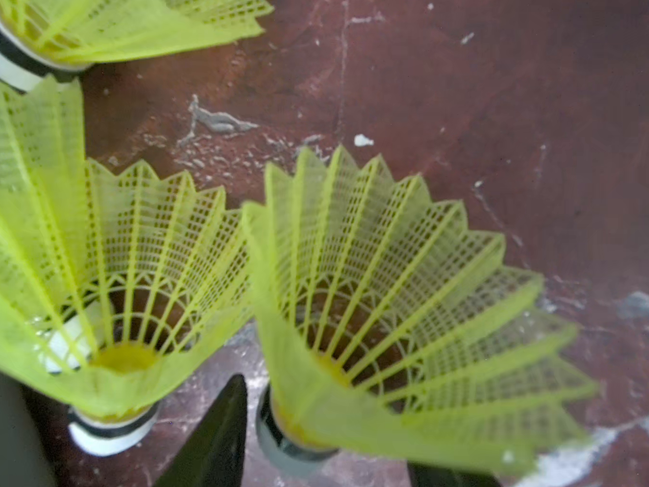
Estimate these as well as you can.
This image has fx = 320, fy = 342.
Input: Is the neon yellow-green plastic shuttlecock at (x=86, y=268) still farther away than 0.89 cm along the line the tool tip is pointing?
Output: Yes
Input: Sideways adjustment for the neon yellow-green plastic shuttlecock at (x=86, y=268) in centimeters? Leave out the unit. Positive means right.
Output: -7.5
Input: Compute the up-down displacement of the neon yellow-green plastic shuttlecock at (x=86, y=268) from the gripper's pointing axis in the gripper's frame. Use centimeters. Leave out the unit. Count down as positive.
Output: -2.6
